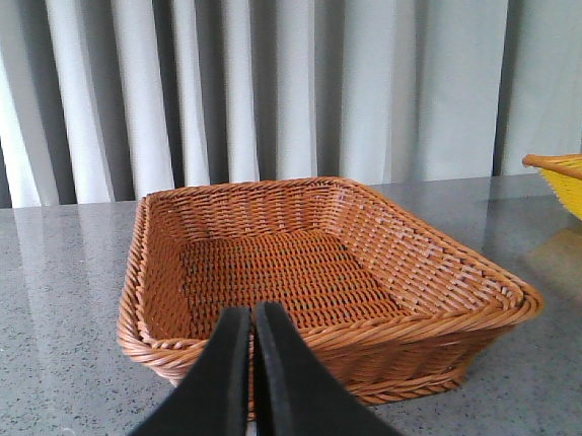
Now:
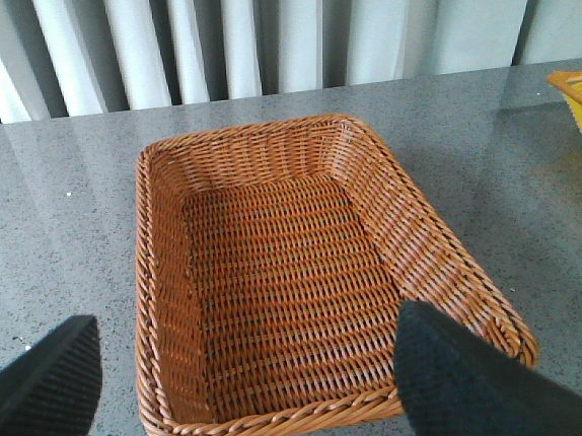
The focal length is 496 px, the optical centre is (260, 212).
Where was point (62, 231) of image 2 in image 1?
[55, 272]
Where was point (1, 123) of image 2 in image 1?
[12, 207]
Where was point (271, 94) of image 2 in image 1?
hidden
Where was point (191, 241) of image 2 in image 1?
[185, 272]
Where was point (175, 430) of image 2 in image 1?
[155, 345]
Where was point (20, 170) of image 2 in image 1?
[23, 235]
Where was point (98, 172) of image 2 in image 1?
[99, 235]
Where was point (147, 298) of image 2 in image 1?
[137, 271]
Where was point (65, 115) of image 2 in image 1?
[74, 202]
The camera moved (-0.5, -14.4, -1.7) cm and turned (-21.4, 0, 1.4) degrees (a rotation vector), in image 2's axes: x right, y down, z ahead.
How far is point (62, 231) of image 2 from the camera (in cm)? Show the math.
Same point in image 1: (55, 272)
Lens distortion: small
Without the rotation = (55, 272) rotated by (21.4, 0, -1.4) degrees = (49, 89)
Shift in y = 89 - 231 = -142 px
Pixels from centre = 89 - 212 = -123 px
Depth = (focal length · move down - pixels from centre · move ahead) / shift = (496 · (-14.4) - (-123) · (-1.7)) / (-142) = (-7142.4 - 209.1) / (-142) = -7351.5 / (-142) = 51.8 cm
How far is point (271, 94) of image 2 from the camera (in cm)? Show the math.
Same point in image 1: hidden, so can't triangulate
Depth ≈ 75.5 cm
